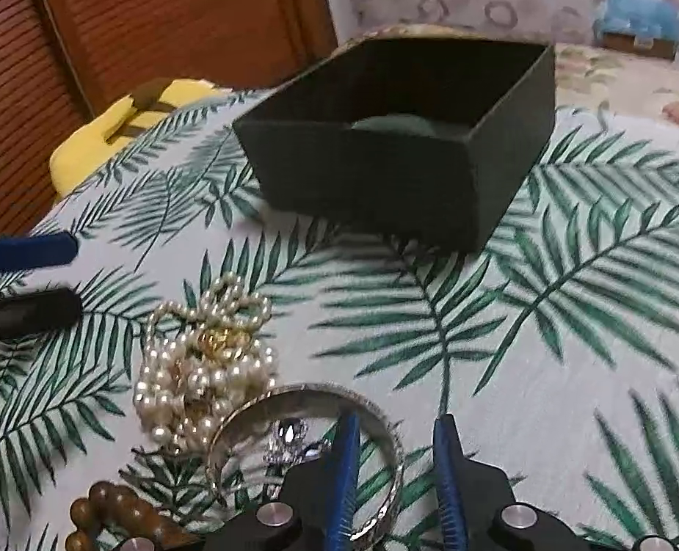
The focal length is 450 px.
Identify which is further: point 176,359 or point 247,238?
point 247,238

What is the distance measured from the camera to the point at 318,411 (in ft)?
0.468

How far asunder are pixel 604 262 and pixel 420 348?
0.086 m

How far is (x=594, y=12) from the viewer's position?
1.474 metres

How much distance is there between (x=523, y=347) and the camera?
0.148 metres

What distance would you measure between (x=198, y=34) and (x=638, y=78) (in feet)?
3.654

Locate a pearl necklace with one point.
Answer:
(208, 351)

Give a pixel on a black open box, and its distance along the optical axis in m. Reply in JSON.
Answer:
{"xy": [399, 146], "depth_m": 0.165}

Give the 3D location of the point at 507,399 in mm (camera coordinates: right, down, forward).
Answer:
(54, 40, 136)

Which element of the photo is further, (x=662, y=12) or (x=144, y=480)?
(x=662, y=12)

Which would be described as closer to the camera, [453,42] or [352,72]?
[453,42]

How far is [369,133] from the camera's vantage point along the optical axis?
0.168 m

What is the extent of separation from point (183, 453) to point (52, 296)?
7.8cm

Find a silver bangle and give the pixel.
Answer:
[304,403]

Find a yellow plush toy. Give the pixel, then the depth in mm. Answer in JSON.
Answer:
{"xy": [135, 117], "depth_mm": 700}

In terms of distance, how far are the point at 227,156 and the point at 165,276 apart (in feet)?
0.413

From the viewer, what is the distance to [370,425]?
13.7 centimetres

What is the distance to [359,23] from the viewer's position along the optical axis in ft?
6.982

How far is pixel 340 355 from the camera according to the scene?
0.168 metres

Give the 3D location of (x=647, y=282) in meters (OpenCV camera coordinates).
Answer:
(0.121, 0.000, 0.150)

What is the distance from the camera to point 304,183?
0.217m
